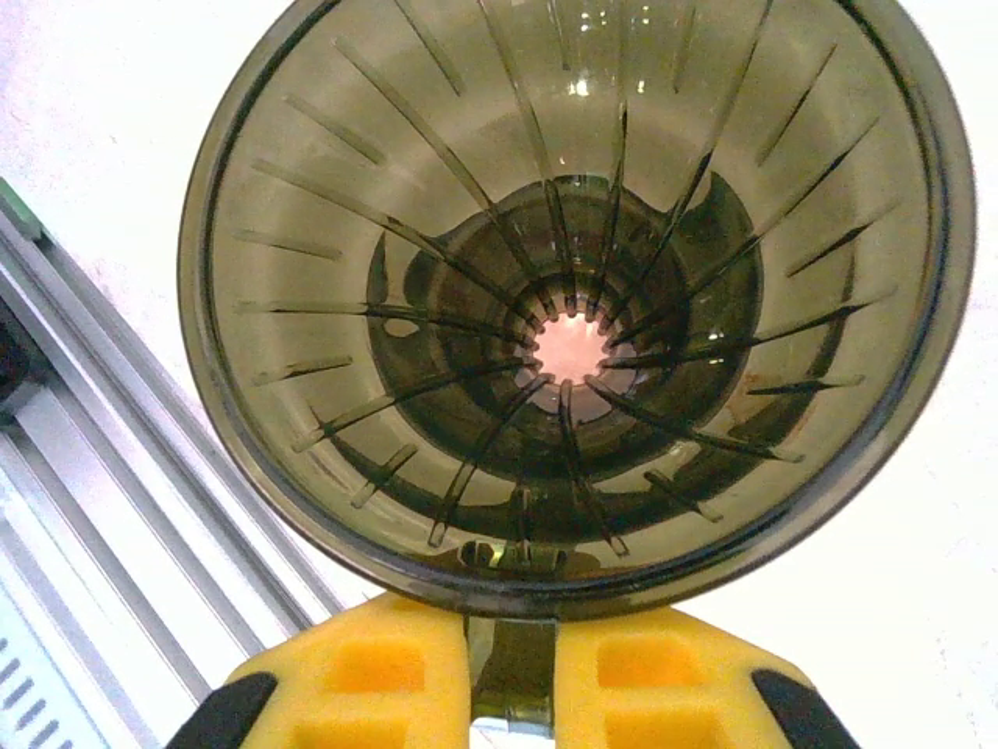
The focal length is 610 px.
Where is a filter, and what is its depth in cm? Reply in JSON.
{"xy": [573, 295], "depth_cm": 17.5}
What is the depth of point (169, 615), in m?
0.26
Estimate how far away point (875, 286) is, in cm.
8.6
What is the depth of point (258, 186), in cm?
10.2
